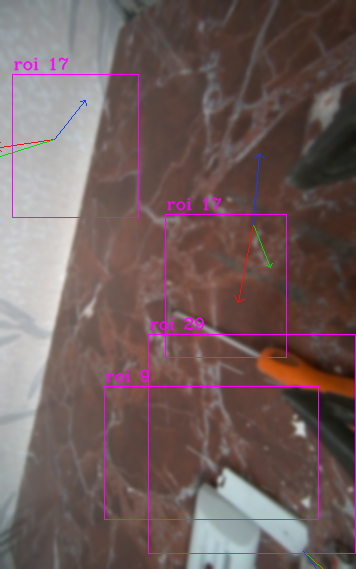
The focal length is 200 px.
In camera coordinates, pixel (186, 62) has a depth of 9.0 inches.
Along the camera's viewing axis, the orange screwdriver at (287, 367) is 5.4 inches out.
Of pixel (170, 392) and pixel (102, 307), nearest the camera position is pixel (170, 392).
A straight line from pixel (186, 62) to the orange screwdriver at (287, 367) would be 13.1 inches long.
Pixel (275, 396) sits 6.2 inches from the camera.
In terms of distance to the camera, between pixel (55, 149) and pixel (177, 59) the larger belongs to pixel (55, 149).
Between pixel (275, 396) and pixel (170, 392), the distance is 4.1 inches.
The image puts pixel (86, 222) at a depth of 13.6 inches.
